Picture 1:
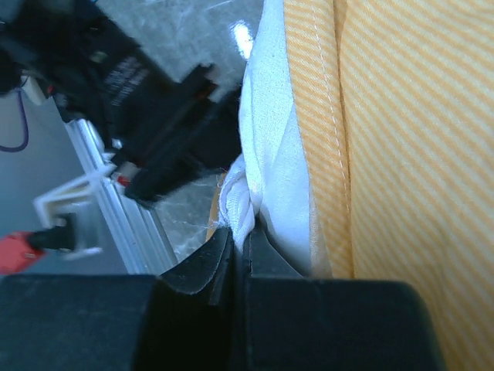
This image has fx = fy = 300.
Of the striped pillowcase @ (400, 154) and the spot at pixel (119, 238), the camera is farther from the spot at pixel (119, 238).
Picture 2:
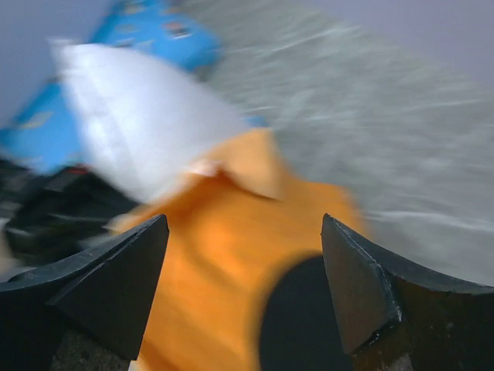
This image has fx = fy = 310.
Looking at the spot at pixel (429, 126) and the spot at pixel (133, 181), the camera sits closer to the spot at pixel (133, 181).
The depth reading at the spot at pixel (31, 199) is 27.6 centimetres.
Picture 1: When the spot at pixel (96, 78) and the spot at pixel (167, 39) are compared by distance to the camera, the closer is the spot at pixel (96, 78).
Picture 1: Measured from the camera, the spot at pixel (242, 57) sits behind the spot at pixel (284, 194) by 21.0 centimetres.
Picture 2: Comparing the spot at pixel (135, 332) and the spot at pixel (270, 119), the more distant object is the spot at pixel (270, 119).
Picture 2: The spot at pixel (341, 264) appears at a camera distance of 11.3 centimetres.
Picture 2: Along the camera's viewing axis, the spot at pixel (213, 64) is 66.8 centimetres out.
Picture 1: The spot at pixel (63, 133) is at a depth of 46.9 centimetres.
